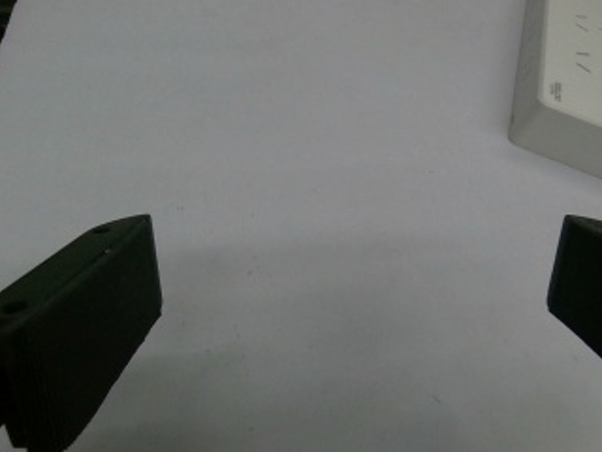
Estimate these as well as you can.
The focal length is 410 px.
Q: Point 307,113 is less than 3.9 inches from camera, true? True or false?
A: False.
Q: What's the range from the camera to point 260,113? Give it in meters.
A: About 0.178 meters.
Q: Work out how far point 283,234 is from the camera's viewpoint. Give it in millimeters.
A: About 144 millimeters.
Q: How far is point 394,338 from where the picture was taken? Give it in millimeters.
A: About 126 millimeters.
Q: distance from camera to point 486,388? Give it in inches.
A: About 4.7 inches.
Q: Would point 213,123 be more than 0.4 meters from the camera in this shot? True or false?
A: False.
